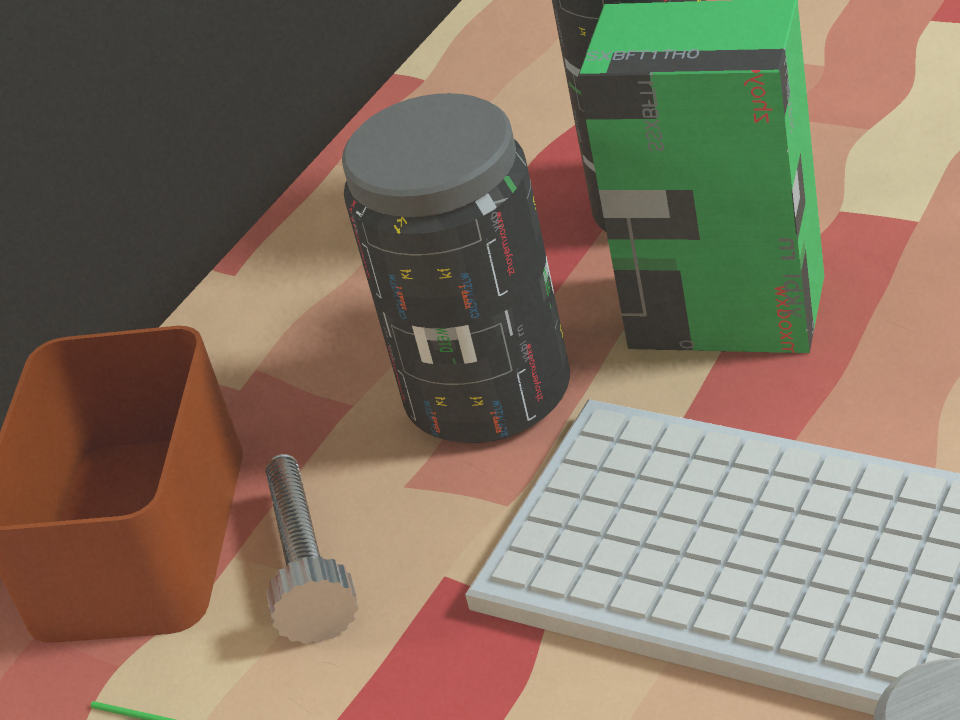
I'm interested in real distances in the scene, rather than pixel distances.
* **line length point (34, 259) to point (525, 549):** 69.6 centimeters
* **camera depth of the bolt @ (308, 579):** 85.9 centimeters
* **point (34, 259) depth estimate:** 146.1 centimeters
* **sensor-to-jar @ (456, 266) distance:** 88.4 centimeters
* **the bin @ (111, 464) → the jar @ (456, 266) length:** 22.6 centimeters
* **how much farther point (212, 146) is than point (525, 549):** 73.8 centimeters
* **the bin @ (111, 464) depth (from camera):** 99.5 centimeters
